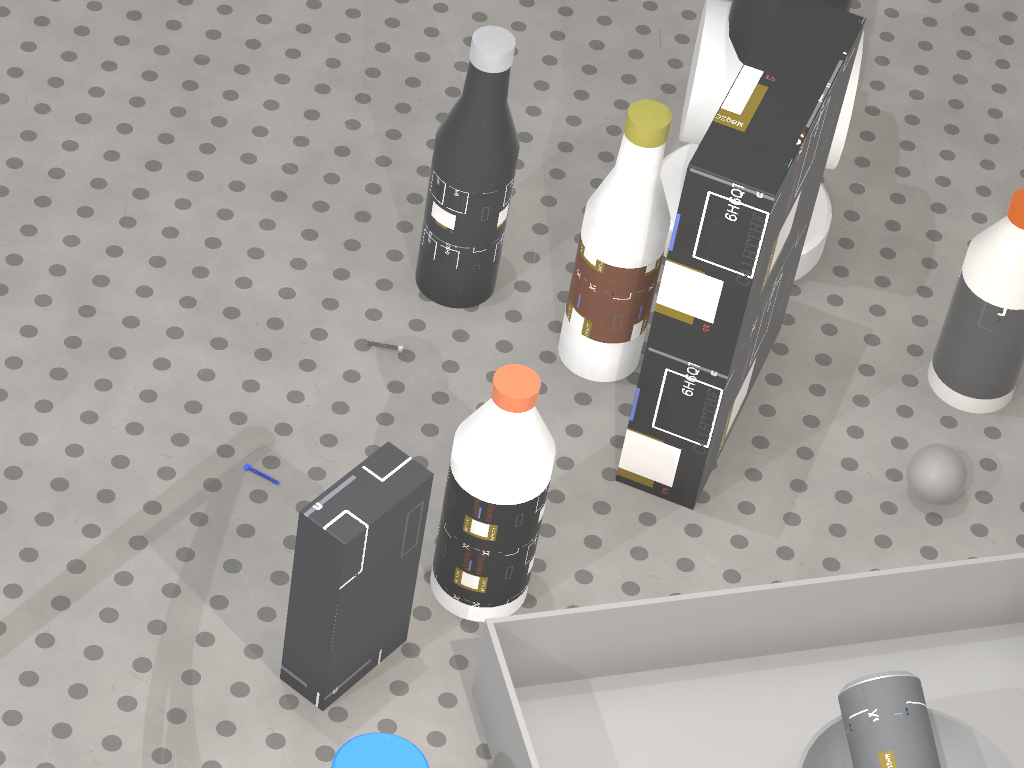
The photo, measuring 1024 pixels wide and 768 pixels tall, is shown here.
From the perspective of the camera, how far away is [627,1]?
245.3 centimetres

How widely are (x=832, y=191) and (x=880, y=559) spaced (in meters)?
0.376

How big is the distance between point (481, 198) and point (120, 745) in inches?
18.95

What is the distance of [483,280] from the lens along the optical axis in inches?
85.37

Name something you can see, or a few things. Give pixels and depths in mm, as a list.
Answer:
- box (737,247): 1897 mm

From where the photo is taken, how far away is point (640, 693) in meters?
1.952

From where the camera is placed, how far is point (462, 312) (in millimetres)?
2179

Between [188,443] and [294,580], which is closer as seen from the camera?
[294,580]

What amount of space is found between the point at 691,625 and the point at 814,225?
1.388 feet

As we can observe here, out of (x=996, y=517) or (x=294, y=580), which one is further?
(x=996, y=517)

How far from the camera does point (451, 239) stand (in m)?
2.133

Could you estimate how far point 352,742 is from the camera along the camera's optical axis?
174.8cm

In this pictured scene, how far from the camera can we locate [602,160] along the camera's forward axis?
7.591ft

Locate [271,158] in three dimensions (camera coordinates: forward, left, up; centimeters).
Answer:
(226.7, 18.3, 17.2)

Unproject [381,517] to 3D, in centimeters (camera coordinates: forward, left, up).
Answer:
(181.4, 8.0, -8.1)

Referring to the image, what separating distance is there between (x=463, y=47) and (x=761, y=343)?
0.426 meters

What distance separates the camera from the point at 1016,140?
7.857 ft

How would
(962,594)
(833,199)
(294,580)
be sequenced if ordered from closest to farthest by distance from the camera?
(294,580), (962,594), (833,199)
